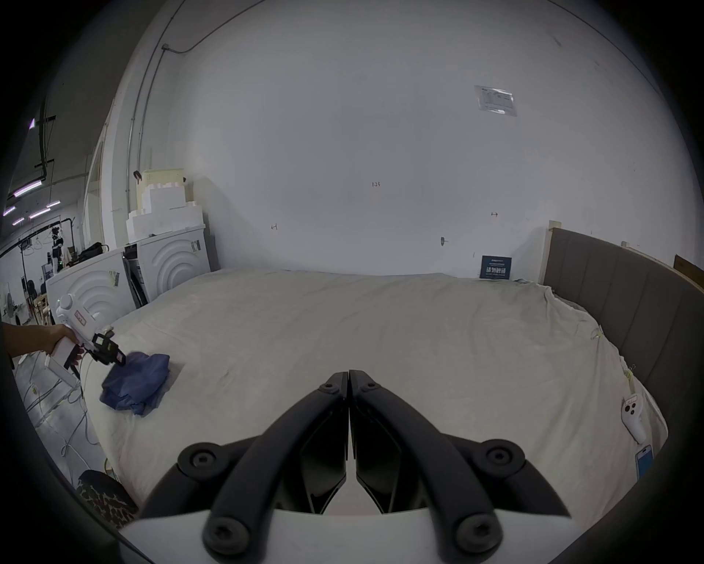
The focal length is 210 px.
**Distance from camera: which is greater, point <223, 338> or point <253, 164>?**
point <253, 164>

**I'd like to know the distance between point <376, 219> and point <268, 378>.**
roughly 87.8 centimetres

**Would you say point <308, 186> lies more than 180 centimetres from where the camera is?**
no

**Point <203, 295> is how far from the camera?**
roughly 84.3 centimetres

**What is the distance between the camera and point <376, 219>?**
roughly 103.1 centimetres

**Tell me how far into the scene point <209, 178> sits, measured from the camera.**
roughly 124.1 centimetres

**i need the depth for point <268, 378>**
roughly 40.3 centimetres

